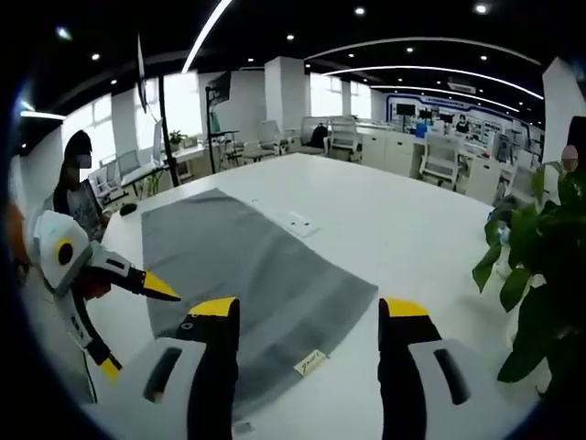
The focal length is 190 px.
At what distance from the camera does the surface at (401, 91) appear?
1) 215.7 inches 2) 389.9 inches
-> 1
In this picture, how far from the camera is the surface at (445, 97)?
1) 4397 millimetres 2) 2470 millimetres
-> 1
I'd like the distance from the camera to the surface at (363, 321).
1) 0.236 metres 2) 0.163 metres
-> 1
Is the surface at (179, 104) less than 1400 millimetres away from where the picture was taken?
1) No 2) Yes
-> 1
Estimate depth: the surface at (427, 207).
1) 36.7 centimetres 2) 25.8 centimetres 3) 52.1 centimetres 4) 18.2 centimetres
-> 3
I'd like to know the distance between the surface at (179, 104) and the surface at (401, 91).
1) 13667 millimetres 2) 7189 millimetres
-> 2
